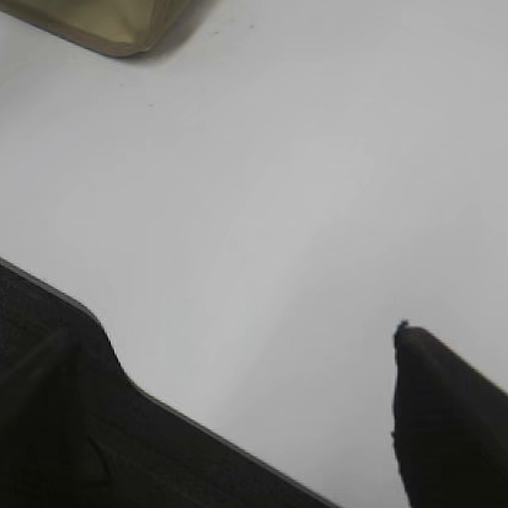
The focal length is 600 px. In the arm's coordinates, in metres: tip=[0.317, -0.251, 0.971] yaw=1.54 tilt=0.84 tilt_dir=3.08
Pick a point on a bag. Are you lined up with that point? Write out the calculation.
Bag: pixel (112, 19)
Spot straight below the gripper: (213, 507)
Gap right in the picture ≈ -0.068 m
Gap up in the picture ≈ 0.259 m
Picture right, in the arm's axes = (cos(yaw), sin(yaw)) = (cos(1.54), sin(1.54)) = (0.031, 1.000)
Picture up, in the arm's axes = (-sin(yaw), cos(yaw)) = (-1.000, 0.031)
Move = gap right × picture right + gap up × picture up = -0.068 × (0.031, 1.000) + 0.259 × (-1.000, 0.031) = (-0.261, -0.060) m
Target = tip + move = (0.317, -0.251) + (-0.261, -0.060) = (0.056, -0.311) m
Distance to move = √((-0.261)² + (-0.060)²) = 0.268 m
Lined up (within 0.02 m)? 0.268 ≥ 0.02, so no
